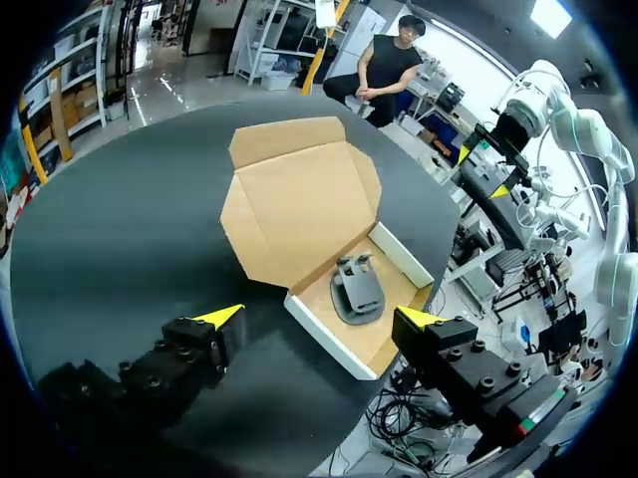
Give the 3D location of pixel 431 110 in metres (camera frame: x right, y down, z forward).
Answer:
(2.161, -2.435, 3.189)

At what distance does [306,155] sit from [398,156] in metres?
0.477

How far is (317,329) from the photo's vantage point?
0.701 feet

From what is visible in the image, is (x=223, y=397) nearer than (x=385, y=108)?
Yes

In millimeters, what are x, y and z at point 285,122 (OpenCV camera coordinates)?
(-41, -130, 219)

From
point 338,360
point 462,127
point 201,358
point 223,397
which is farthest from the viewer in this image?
point 462,127

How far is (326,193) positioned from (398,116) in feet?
14.591

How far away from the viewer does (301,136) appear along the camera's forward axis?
0.789ft

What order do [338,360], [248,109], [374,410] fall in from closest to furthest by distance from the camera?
[338,360] < [248,109] < [374,410]

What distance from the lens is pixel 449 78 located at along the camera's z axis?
2808 millimetres

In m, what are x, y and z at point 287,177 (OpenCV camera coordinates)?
(-0.037, -0.064, 0.231)

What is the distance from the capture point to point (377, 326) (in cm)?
27.2

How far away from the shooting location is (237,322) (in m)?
0.087

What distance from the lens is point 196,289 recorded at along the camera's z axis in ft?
0.708

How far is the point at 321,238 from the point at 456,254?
70.67 inches

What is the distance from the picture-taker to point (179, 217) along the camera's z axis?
25.4cm

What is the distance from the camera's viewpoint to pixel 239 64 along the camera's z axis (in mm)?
2233

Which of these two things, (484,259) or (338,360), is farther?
(484,259)

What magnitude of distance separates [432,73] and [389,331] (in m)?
4.975

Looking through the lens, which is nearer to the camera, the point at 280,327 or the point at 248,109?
the point at 280,327

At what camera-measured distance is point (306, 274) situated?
0.782ft

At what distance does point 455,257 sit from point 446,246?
1.443 m

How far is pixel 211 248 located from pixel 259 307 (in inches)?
3.92
